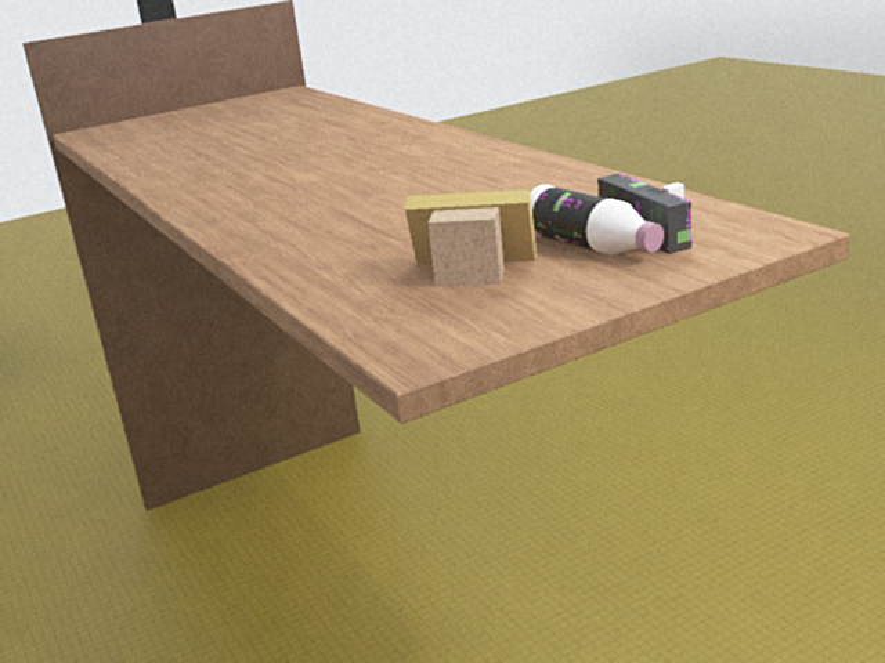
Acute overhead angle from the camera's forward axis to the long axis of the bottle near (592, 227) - 35°
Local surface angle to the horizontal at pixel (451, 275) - 90°
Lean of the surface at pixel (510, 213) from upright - 20°
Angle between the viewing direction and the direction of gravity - 66°
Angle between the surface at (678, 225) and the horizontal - 90°
